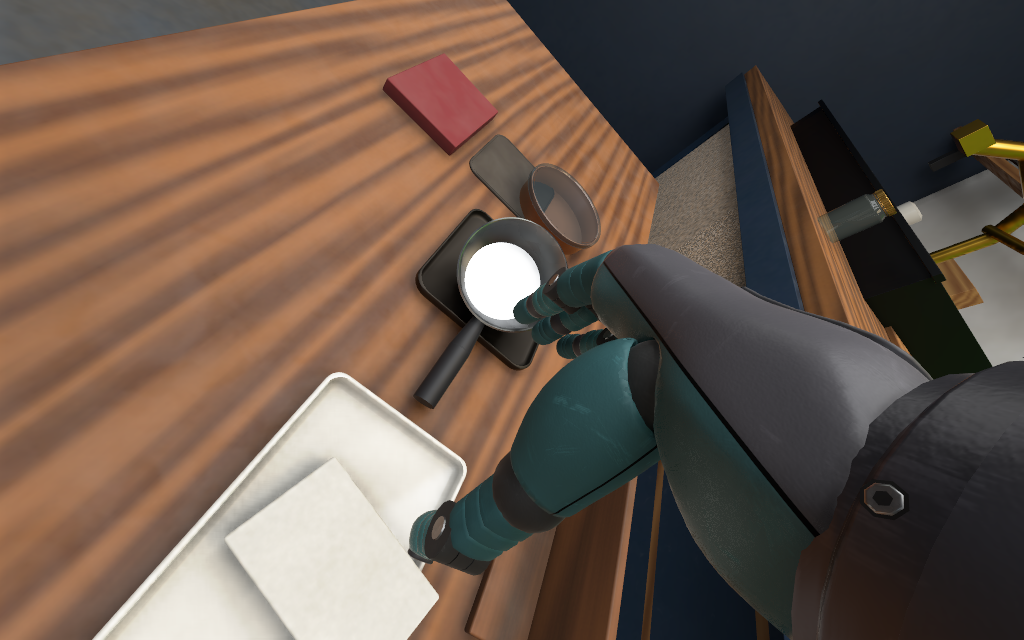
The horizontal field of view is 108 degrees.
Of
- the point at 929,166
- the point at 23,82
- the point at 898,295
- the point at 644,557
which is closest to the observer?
the point at 23,82

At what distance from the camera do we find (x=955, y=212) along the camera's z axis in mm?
2358

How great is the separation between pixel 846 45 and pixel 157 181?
3.350 metres

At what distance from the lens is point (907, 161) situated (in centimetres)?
249.6

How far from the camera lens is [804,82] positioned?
241.0 centimetres

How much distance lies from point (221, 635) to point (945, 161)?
374.9cm

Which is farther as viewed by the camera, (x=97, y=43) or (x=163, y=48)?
(x=97, y=43)

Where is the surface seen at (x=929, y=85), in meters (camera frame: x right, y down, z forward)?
(2.472, -1.388, 2.230)

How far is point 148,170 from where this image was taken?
0.916 feet

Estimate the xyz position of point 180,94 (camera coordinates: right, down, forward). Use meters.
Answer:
(-0.277, -0.189, 0.315)

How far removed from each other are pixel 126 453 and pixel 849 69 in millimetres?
3484

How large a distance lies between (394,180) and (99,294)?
0.265m

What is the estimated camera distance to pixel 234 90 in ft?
1.135

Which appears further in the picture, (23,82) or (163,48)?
(163,48)

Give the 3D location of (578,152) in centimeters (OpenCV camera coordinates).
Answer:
(13.1, -33.0, 74.2)

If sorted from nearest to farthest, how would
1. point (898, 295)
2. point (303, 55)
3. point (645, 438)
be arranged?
point (645, 438), point (303, 55), point (898, 295)

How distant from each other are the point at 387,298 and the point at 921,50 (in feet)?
11.140

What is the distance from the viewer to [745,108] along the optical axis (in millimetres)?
1919

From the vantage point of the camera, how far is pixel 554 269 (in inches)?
16.08

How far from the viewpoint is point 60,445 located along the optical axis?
0.204 metres

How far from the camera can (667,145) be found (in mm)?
2925

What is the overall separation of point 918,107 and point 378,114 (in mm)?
3406

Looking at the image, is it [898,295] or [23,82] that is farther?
[898,295]
